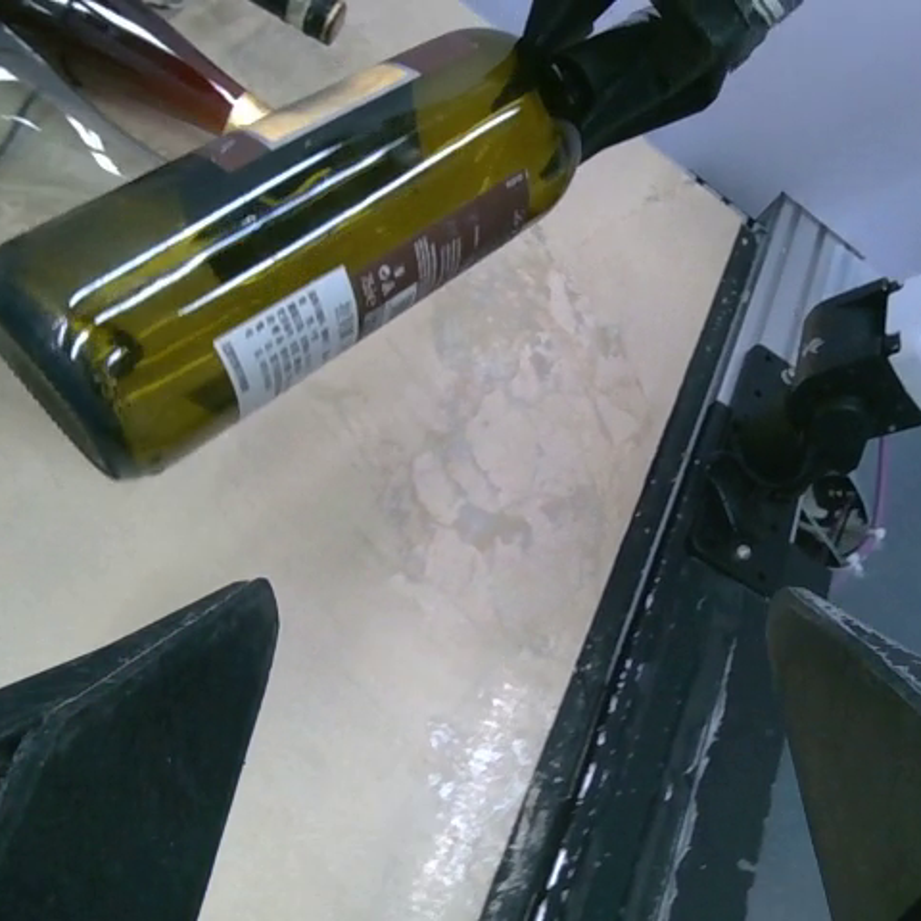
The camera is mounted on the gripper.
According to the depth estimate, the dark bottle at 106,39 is 0.42 meters from the camera.
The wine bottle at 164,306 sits 0.22 meters from the camera.
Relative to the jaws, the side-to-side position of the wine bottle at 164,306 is 0.10 meters to the left.
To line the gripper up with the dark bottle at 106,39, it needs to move 0.23 meters to the left.
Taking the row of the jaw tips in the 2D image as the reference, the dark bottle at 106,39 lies above it.
